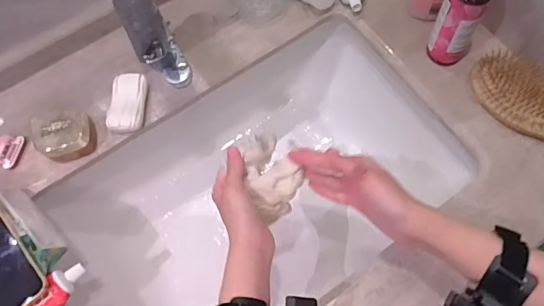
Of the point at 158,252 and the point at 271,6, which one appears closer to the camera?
the point at 271,6

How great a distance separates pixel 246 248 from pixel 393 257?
19.0cm

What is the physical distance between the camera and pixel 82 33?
0.675 m

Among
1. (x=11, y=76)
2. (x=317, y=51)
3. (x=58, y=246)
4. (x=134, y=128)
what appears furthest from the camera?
(x=317, y=51)

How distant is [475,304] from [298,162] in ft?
0.716

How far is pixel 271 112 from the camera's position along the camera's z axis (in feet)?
2.579

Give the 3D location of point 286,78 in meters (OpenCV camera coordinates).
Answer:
(0.027, -0.130, 0.775)

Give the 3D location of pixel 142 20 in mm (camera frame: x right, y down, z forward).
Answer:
(-144, -149, 511)

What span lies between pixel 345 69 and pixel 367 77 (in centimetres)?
4.1

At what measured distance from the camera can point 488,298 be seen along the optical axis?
37.5 cm

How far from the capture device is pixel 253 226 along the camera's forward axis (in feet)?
1.453

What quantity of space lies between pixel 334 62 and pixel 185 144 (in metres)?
0.281

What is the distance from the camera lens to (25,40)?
2.084ft

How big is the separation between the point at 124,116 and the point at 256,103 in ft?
0.808

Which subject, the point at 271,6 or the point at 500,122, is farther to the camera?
the point at 271,6

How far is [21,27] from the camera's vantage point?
618 mm

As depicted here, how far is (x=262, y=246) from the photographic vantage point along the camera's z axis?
44.3 centimetres

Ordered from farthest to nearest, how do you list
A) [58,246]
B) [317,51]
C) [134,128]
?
[317,51], [134,128], [58,246]

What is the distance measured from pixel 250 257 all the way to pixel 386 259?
0.584ft

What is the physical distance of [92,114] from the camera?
62.8 cm

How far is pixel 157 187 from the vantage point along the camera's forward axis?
72.5cm

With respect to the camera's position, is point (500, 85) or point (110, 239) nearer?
point (500, 85)

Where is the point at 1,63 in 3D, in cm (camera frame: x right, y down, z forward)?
(-37.1, -12.4, 64.8)
